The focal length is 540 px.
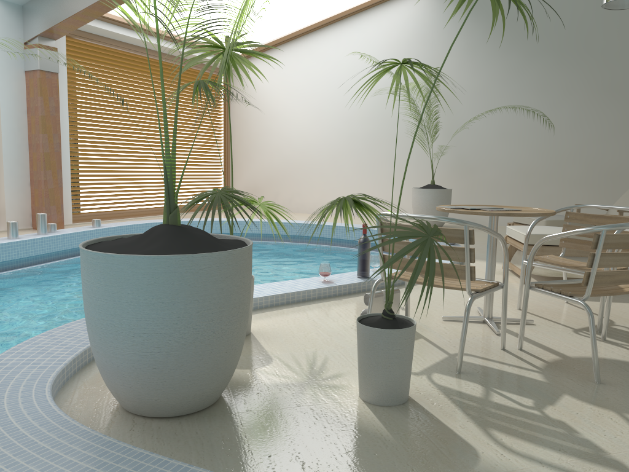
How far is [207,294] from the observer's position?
1.93 metres

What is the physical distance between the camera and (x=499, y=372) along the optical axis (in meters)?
2.60

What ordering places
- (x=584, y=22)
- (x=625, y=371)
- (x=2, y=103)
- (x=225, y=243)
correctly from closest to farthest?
(x=225, y=243), (x=625, y=371), (x=2, y=103), (x=584, y=22)

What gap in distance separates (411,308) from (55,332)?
87.2 inches

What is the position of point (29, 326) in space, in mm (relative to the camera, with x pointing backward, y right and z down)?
(-4033, -2112, 671)

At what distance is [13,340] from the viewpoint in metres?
3.71

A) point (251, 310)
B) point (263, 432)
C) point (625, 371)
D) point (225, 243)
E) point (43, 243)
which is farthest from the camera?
point (43, 243)

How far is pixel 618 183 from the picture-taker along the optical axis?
28.3ft

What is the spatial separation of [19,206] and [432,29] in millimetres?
7352

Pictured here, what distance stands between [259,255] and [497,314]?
4.28 meters

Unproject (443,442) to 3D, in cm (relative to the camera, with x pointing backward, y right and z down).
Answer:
(-192, 45, 73)

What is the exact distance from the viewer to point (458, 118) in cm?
969

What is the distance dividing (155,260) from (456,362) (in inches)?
63.4

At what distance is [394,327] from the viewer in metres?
2.19

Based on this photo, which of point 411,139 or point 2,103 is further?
point 411,139

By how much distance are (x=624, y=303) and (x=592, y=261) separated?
185cm

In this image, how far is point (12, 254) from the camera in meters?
6.04

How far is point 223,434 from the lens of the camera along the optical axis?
1944 mm

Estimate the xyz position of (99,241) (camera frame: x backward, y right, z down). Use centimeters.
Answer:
(-224, -88, 2)

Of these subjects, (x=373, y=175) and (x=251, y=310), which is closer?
(x=251, y=310)

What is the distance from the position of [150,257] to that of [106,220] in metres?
7.96

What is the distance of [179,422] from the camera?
2025 mm

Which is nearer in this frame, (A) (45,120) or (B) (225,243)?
(B) (225,243)
